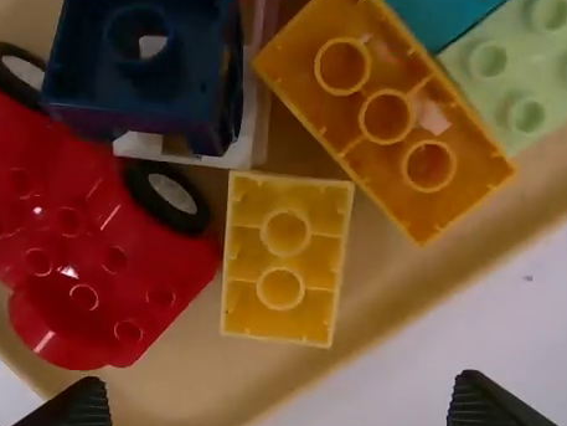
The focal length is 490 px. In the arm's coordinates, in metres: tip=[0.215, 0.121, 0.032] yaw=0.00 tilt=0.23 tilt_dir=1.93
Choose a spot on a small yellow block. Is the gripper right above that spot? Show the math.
Small yellow block: at (285, 257)
Spot straight below the gripper: (292, 314)
Offset right in the picture ≈ -0.002 m
Offset up in the picture ≈ 0.016 m
Picture right, in the arm's axes = (cos(yaw), sin(yaw)) = (cos(0.00), sin(0.00)) = (1.000, 0.000)
Picture up, in the arm's axes = (-sin(yaw), cos(yaw)) = (0.000, 1.000)
Move = offset right × picture right + offset up × picture up = -0.002 × (1.000, 0.000) + 0.016 × (0.000, 1.000) = (-0.002, 0.016) m
Target = tip + move = (0.215, 0.121) + (-0.002, 0.016) = (0.213, 0.137) m
Distance to move = √((-0.002)² + 0.016²) = 0.016 m
Lined up (within 0.02 m)? 0.016 < 0.02, so yes
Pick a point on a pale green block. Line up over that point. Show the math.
Pale green block: at (547, 42)
Spot straight below the gripper: (292, 314)
Offset right in the picture ≈ 0.059 m
Offset up in the picture ≈ 0.070 m
Picture right, in the arm's axes = (cos(yaw), sin(yaw)) = (cos(0.00), sin(0.00)) = (1.000, 0.000)
Picture up, in the arm's axes = (-sin(yaw), cos(yaw)) = (0.000, 1.000)
Move = offset right × picture right + offset up × picture up = 0.059 × (1.000, 0.000) + 0.070 × (0.000, 1.000) = (0.059, 0.070) m
Target = tip + move = (0.215, 0.121) + (0.059, 0.070) = (0.274, 0.191) m
Distance to move = √(0.059² + 0.070²) = 0.092 m
Lined up before moving (within 0.02 m)? 0.092 ≥ 0.02, so no
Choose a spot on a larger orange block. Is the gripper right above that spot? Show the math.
Larger orange block: at (391, 86)
Spot straight below the gripper: (292, 314)
Offset right in the picture ≈ 0.024 m
Offset up in the picture ≈ 0.061 m
Picture right, in the arm's axes = (cos(yaw), sin(yaw)) = (cos(0.00), sin(0.00)) = (1.000, 0.000)
Picture up, in the arm's axes = (-sin(yaw), cos(yaw)) = (0.000, 1.000)
Move = offset right × picture right + offset up × picture up = 0.024 × (1.000, 0.000) + 0.061 × (0.000, 1.000) = (0.024, 0.061) m
Target = tip + move = (0.215, 0.121) + (0.024, 0.061) = (0.239, 0.182) m
Distance to move = √(0.024² + 0.061²) = 0.066 m
Lined up (within 0.02 m)? 0.066 ≥ 0.02, so no
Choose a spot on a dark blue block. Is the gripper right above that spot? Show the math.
Dark blue block: at (93, 108)
Spot straight below the gripper: (292, 314)
Offset right in the picture ≈ -0.036 m
Offset up in the picture ≈ 0.056 m
Picture right, in the arm's axes = (cos(yaw), sin(yaw)) = (cos(0.00), sin(0.00)) = (1.000, 0.000)
Picture up, in the arm's axes = (-sin(yaw), cos(yaw)) = (0.000, 1.000)
Move = offset right × picture right + offset up × picture up = -0.036 × (1.000, 0.000) + 0.056 × (0.000, 1.000) = (-0.036, 0.056) m
Target = tip + move = (0.215, 0.121) + (-0.036, 0.056) = (0.179, 0.177) m
Distance to move = √((-0.036)² + 0.056²) = 0.067 m
Lined up (within 0.02 m)? 0.067 ≥ 0.02, so no
